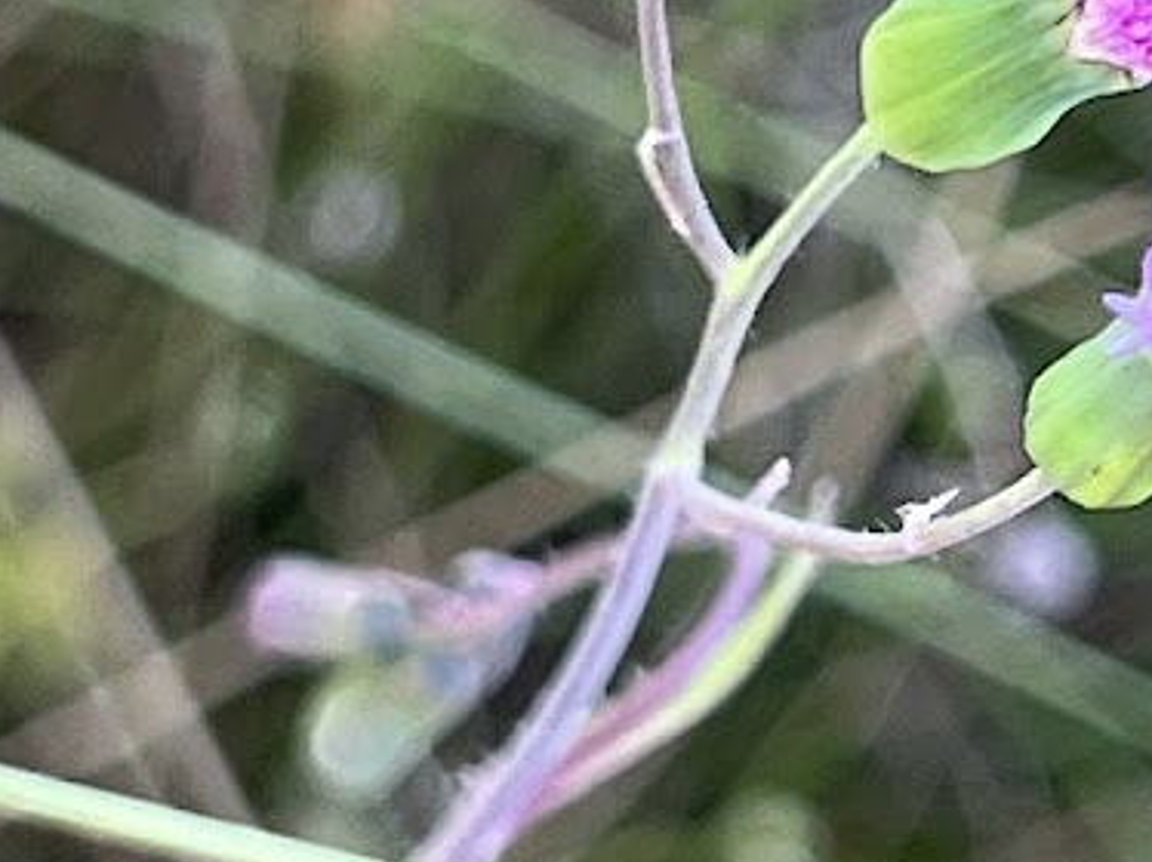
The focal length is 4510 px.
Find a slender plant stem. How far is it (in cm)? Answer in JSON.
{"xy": [870, 540], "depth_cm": 14.2}
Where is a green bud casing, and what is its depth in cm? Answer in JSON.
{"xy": [974, 66], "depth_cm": 15.6}
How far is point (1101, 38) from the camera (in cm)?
15.7
